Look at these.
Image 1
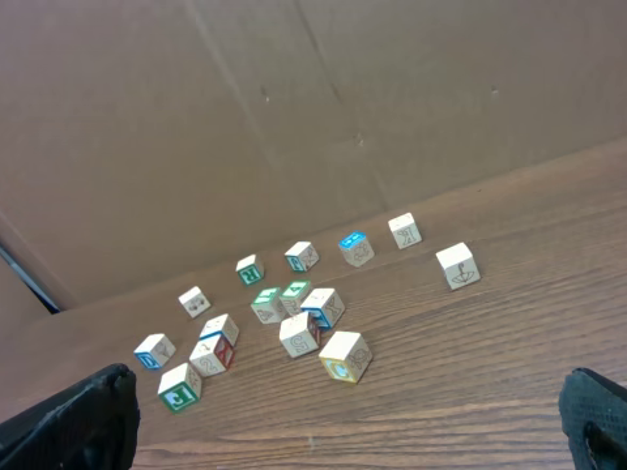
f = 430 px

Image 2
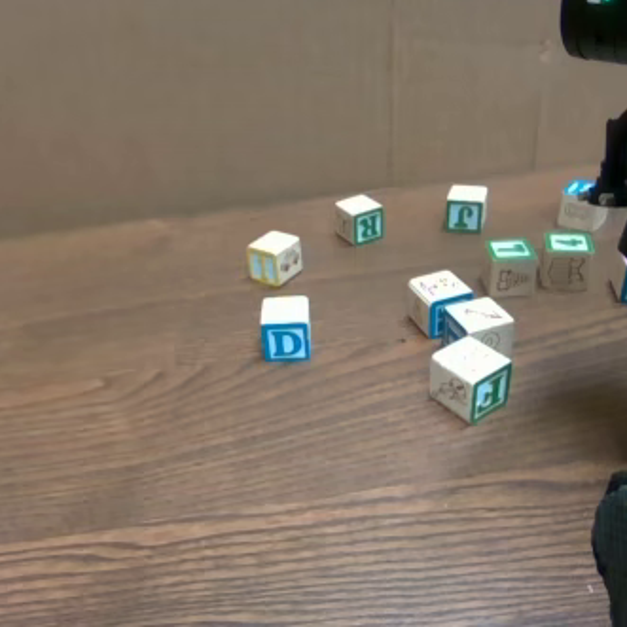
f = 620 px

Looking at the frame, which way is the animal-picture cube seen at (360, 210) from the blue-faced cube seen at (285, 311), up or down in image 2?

Up.

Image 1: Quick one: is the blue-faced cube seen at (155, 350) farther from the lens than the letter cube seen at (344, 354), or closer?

Farther.

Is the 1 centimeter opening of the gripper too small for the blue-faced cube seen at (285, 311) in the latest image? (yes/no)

Yes.

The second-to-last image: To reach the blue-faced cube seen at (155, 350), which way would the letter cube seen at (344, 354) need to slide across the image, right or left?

Left.

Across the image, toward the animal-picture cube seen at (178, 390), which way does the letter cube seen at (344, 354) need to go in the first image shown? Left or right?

Left.

